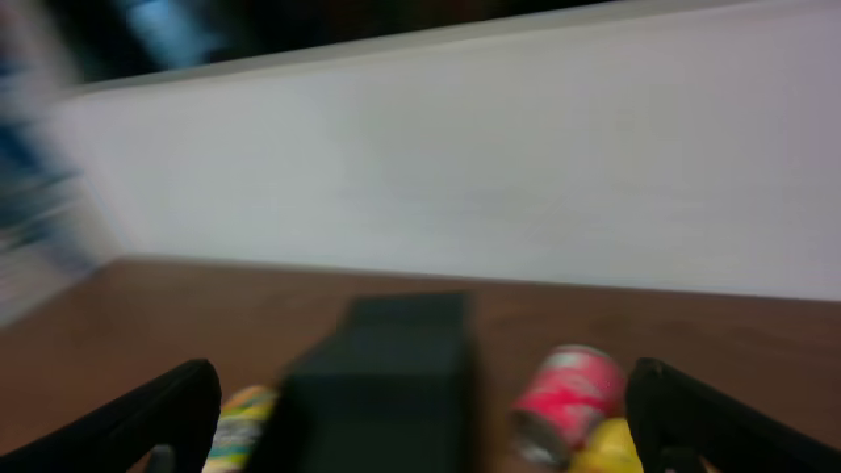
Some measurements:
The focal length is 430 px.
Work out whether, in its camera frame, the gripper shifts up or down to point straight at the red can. down
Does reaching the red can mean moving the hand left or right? right
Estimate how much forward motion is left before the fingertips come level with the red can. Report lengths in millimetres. 228
